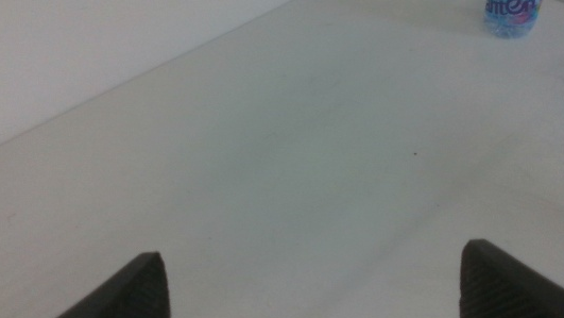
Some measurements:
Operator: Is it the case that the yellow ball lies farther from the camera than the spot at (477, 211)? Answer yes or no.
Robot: The camera can't see the yellow ball from here.
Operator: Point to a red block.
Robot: There isn't a red block in this view.
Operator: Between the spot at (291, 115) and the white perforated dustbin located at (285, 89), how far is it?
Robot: This photo doesn't show any white perforated dustbin.
